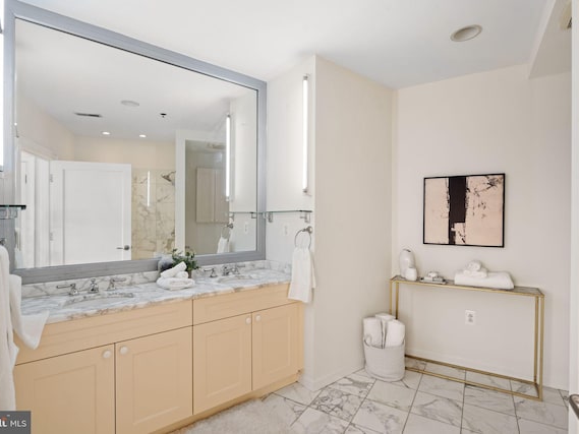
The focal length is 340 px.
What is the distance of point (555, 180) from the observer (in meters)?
2.68

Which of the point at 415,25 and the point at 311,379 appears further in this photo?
the point at 311,379

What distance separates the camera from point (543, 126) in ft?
8.91

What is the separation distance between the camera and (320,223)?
267 centimetres

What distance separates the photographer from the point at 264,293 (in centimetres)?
248

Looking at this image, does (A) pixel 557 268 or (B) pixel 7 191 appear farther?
(A) pixel 557 268

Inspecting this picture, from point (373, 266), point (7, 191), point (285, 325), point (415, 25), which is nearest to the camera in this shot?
point (7, 191)

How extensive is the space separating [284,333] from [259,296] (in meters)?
0.40

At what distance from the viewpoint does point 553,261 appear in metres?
2.69

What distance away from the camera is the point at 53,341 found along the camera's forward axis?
1.62 meters

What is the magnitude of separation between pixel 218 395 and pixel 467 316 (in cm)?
222

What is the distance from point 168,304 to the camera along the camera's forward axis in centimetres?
200

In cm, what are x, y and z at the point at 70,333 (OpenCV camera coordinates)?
(-108, 58, 167)

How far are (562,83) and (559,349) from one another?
6.73 ft

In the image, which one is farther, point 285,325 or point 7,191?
point 285,325

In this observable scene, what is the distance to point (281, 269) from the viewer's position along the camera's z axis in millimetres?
2964

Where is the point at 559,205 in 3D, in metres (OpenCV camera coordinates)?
(2.10, -0.09, 2.67)

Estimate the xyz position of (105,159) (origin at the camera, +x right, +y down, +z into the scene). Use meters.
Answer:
(-1.27, -0.40, 2.32)

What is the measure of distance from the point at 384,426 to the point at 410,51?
8.67 feet

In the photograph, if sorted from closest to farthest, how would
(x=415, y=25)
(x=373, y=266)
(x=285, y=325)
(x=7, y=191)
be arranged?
(x=7, y=191), (x=415, y=25), (x=285, y=325), (x=373, y=266)

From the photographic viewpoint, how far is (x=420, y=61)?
108 inches

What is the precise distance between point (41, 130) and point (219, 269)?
1.55 m

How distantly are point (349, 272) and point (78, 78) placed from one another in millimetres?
2467
